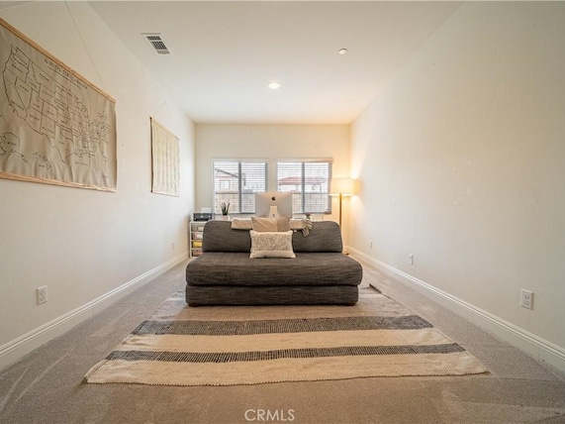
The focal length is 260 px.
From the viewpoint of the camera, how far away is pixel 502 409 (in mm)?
1230

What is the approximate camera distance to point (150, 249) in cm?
319

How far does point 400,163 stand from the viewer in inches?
130

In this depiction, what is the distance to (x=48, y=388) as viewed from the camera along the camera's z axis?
1230mm

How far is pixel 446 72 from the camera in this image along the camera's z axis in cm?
245

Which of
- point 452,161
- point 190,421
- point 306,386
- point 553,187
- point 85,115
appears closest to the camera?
point 190,421

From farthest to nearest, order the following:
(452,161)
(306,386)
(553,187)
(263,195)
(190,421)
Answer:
(263,195), (452,161), (553,187), (306,386), (190,421)

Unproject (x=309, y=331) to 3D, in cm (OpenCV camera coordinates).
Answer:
(19, 88, 189)

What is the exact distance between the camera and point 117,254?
245 cm

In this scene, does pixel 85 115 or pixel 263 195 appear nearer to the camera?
pixel 85 115

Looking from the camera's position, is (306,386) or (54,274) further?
(54,274)

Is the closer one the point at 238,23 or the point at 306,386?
the point at 306,386

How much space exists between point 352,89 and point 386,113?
0.60m

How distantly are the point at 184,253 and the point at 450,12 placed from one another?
4.57 meters

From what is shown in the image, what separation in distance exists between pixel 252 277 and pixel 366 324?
3.26 ft

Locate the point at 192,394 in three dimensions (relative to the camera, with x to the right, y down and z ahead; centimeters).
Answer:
(-45, 91, 125)

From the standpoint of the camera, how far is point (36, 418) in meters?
1.06

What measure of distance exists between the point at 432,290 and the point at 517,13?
2247 millimetres

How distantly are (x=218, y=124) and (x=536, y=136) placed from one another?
15.7 ft

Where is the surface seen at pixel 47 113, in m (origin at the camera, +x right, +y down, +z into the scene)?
(-1.61, -0.67, 1.66)

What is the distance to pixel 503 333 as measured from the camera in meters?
1.87

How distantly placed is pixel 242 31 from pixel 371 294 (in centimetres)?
291

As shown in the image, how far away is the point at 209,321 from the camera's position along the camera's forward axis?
6.62 ft
